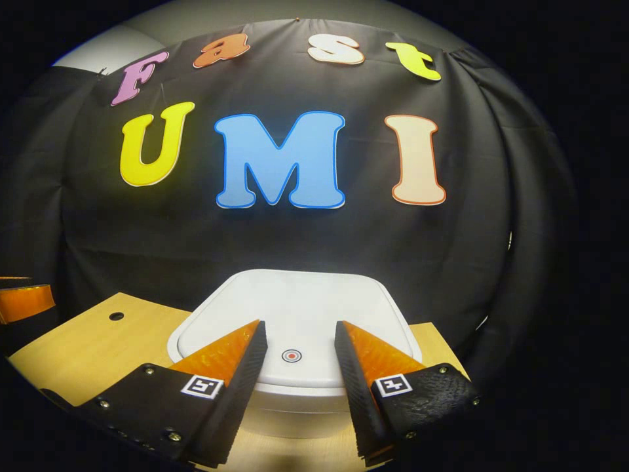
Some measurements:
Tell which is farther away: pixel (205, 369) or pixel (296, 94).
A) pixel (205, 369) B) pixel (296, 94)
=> B
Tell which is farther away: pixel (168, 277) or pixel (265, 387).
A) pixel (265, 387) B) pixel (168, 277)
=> B
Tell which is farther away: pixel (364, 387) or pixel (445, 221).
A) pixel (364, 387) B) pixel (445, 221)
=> B
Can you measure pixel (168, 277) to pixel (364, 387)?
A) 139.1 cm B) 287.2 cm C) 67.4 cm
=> C
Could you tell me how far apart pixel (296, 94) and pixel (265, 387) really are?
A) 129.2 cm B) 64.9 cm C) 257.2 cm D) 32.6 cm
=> B
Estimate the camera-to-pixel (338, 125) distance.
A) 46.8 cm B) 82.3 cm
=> A
